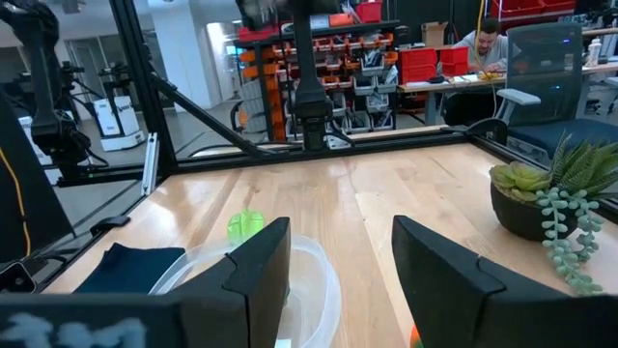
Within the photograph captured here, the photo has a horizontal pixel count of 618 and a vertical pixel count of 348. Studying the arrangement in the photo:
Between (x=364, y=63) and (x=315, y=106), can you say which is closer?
(x=315, y=106)

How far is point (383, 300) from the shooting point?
311 mm

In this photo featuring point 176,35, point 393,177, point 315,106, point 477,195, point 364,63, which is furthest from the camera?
point 176,35

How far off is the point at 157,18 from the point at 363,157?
5.10 meters

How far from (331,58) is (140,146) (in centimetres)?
287.7

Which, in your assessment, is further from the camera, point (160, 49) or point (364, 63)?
point (160, 49)

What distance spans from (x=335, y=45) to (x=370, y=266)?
204.3 cm

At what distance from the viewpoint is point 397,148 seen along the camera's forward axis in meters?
0.73

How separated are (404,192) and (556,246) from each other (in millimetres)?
230

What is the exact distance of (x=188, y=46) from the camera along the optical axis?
4703mm

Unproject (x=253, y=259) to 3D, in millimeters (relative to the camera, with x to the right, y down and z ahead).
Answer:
(-13, 19, 72)

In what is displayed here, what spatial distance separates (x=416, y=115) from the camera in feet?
10.88

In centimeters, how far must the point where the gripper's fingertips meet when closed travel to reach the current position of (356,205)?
39.6

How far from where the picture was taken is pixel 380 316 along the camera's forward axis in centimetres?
29.3

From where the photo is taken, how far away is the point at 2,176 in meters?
1.79

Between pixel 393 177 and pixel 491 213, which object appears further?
pixel 393 177

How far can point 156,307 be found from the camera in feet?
0.11

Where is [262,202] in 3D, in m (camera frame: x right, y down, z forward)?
(-0.085, 0.048, 0.549)

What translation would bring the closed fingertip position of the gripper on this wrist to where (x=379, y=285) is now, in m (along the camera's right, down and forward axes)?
(0.063, 0.098, 0.221)

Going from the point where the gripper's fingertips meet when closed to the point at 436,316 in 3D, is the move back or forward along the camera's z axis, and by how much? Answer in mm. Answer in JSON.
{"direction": "back", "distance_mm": 34}

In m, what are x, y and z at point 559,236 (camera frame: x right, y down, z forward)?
(0.272, 0.067, 0.338)

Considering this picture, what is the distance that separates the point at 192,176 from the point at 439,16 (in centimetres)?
381.5

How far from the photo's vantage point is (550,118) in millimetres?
1890

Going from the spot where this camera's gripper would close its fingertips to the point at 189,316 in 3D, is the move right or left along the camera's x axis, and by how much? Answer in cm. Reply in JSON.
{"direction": "left", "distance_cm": 2.5}

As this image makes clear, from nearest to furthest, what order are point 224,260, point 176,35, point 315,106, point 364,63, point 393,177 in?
point 224,260, point 393,177, point 315,106, point 364,63, point 176,35

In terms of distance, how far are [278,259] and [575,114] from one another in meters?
2.55

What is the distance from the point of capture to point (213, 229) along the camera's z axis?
48.0 cm
